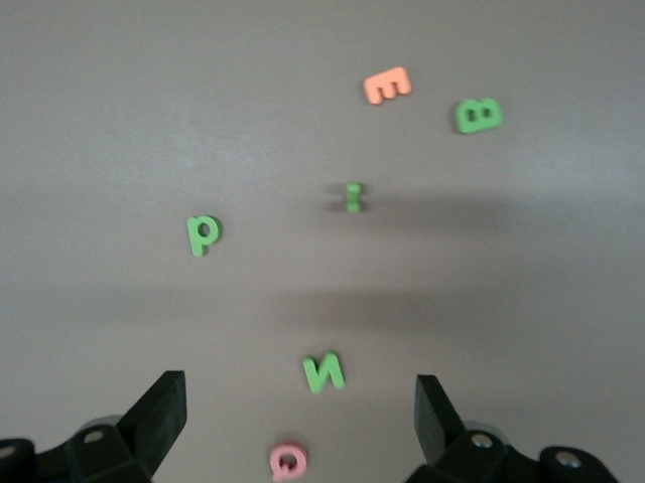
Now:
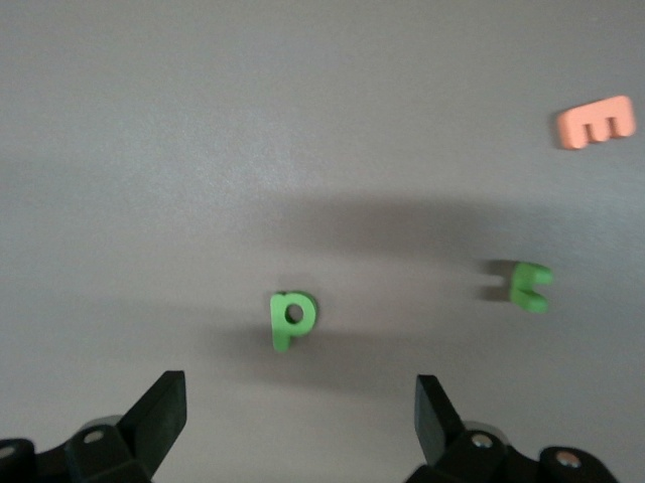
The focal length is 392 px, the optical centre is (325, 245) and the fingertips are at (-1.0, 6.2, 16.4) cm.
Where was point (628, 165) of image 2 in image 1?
[412, 113]
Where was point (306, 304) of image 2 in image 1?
[211, 222]
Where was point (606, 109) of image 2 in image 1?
[390, 76]
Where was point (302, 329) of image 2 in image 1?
[211, 238]
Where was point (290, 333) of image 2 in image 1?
[203, 243]
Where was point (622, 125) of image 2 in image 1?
[402, 86]
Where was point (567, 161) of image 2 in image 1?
[372, 113]
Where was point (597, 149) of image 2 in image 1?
[389, 103]
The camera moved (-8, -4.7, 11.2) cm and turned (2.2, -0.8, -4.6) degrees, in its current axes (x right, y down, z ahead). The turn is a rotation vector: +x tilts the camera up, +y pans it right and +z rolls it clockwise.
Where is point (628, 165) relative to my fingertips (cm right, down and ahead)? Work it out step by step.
Match in image 1: (412, 113)
Lens distortion: small
Corrected for the turn = (412, 113) rotated by (-2.2, 0.8, 4.6) degrees = (426, 137)
Parallax in x = 426 − 628 = -202 px
Pixels from centre = 426 − 325 = 101 px
Depth = (focal length × move right − pixels from centre × move ahead) / parallax = (392 × (-8) − 101 × 11.2) / (-202) = (-3136 − 1131.2) / (-202) = -4267.2 / (-202) = 21.1 cm
Right of the camera ≈ 16.5 cm
Down from the camera ≈ -4.4 cm
From the fingertips = (right, down, depth) − fingertips = (16.5, -4.4, 21.1) − (-1.0, 6.2, 16.4) = (17.5, -10.6, 4.7) cm
Between the fingers? no
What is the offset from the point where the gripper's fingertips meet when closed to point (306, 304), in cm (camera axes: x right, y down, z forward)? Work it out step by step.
Match in image 1: (211, 222)
Lens distortion: small
Corrected for the turn = (211, 222) rotated by (-2.2, 0.8, 4.6) degrees = (219, 228)
Parallax in x = 219 − 306 = -87 px
Pixels from centre = 219 − 325 = -106 px
Depth = (focal length × move right − pixels from centre × move ahead) / parallax = (392 × (-8) − (-106) × 11.2) / (-87) = (-3136 − (-1187.2)) / (-87) = -1948.8 / (-87) = 22.4 cm
Right of the camera = (x − centre x) × depth / focal length = (306 − 325) × 22.4 / 392 = -1.1 cm
Down from the camera = (y − centre y) × depth / focal length = (304 − 245) × 22.4 / 392 = 3.4 cm
From the fingertips = (right, down, depth) − fingertips = (-1.1, 3.4, 22.4) − (-1.0, 6.2, 16.4) = (-0.1, -2.8, 6.0) cm
Between the fingers? no
